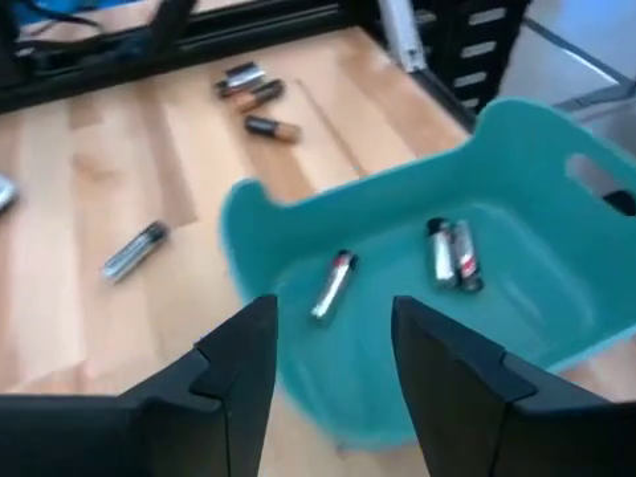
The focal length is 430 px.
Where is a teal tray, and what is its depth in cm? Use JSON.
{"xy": [594, 270], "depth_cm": 24.7}
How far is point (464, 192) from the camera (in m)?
0.294
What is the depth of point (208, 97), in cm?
41.8
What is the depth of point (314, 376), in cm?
23.9
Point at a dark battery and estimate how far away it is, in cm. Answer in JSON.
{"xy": [261, 126], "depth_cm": 36.7}
